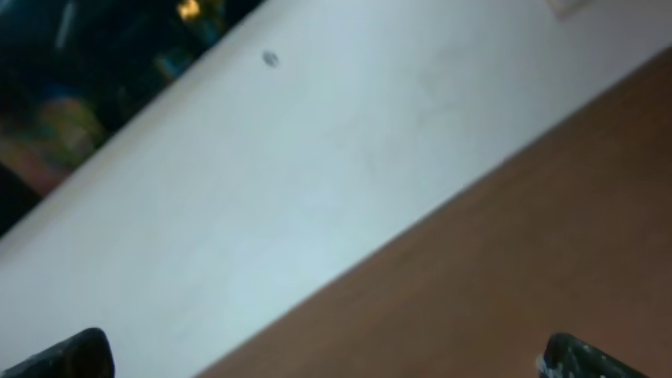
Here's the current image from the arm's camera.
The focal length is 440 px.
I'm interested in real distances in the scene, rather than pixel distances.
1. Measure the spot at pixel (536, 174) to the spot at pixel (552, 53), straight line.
approx. 7.1 inches
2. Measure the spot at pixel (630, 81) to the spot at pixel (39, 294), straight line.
approx. 37.5 inches
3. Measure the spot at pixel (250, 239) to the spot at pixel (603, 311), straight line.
approx. 18.9 inches
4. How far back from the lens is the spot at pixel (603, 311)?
approx. 15.2 inches
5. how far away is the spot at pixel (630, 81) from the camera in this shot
approx. 24.6 inches
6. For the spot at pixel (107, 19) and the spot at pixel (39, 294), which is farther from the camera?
the spot at pixel (39, 294)
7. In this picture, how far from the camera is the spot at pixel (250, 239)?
approx. 27.0 inches
